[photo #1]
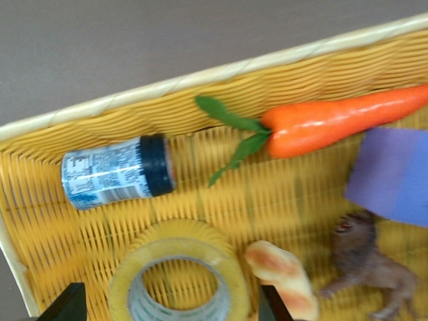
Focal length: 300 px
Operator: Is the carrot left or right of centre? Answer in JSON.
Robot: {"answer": "right"}
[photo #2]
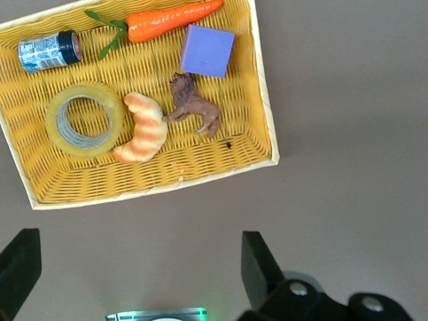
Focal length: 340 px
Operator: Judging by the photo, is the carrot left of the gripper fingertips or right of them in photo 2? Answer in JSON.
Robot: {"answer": "left"}
